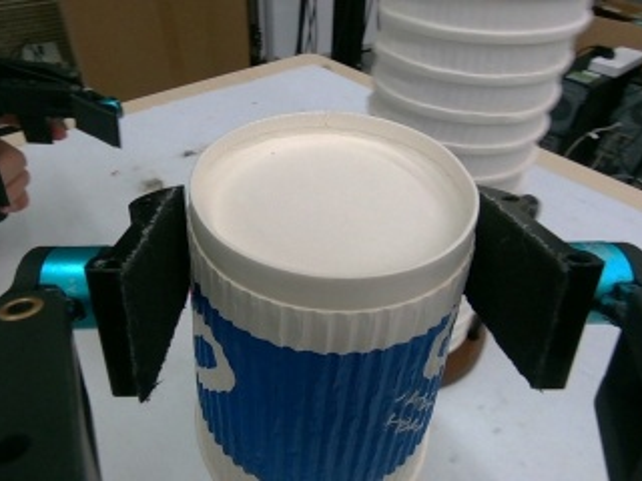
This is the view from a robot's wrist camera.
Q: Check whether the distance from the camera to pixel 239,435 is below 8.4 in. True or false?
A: true
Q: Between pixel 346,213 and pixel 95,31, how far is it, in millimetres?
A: About 1978 mm, straight-line.
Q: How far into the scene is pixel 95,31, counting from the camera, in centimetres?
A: Approximately 164.6 cm.
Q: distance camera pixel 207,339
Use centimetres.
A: Somewhere near 9.1 cm.
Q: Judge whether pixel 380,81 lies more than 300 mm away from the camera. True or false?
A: false
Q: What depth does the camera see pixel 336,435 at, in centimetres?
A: 9.0 cm from the camera.
